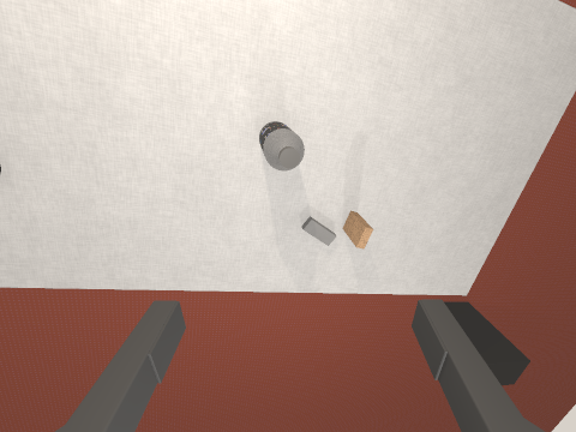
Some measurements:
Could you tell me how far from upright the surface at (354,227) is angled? 0 degrees
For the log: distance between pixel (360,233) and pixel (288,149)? 275mm
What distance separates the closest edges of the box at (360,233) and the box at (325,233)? 22mm
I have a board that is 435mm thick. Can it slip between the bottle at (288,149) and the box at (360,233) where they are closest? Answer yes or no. No
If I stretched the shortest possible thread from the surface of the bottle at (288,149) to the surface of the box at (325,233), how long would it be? 158mm
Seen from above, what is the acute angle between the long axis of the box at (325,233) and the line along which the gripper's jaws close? 39 degrees
